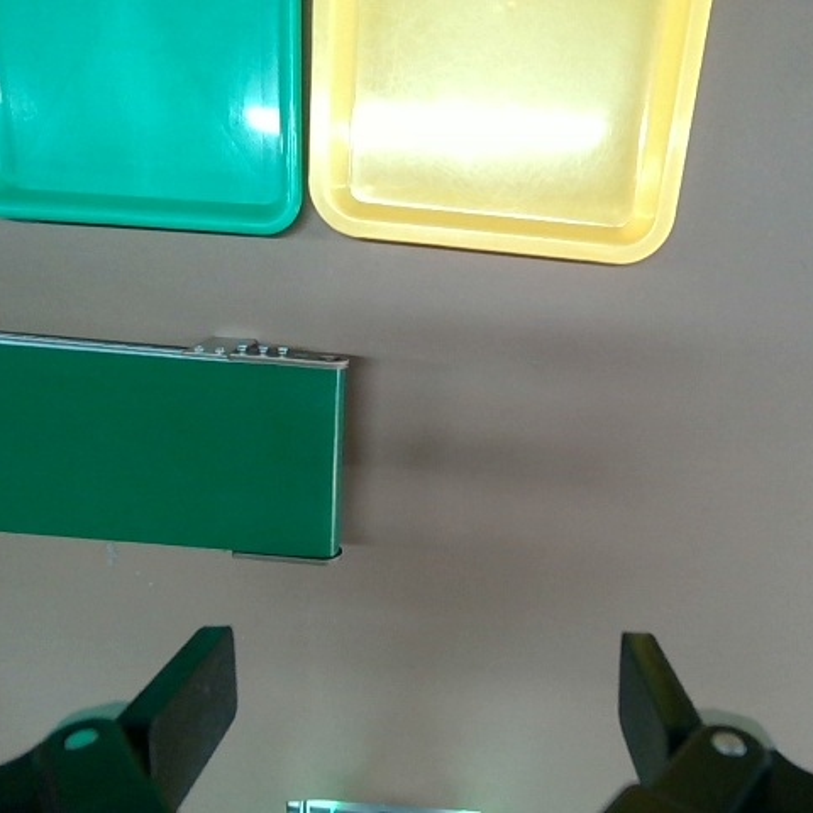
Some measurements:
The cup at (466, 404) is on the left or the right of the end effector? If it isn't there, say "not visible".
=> not visible
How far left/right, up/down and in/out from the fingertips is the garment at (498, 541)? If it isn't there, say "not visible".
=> not visible
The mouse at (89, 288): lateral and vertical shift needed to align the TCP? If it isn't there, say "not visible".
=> not visible
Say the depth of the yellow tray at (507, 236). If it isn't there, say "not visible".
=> From where the picture was taken, the yellow tray at (507, 236) is about 48.2 centimetres away.
